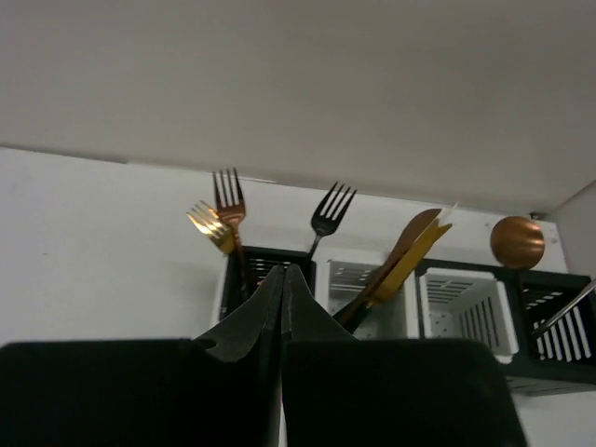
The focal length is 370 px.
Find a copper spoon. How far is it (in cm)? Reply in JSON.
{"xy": [518, 242], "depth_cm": 33.6}
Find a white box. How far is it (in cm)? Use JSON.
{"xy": [353, 279], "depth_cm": 39.2}
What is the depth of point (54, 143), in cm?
52.9
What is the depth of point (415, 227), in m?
0.34
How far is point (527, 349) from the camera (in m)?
0.33
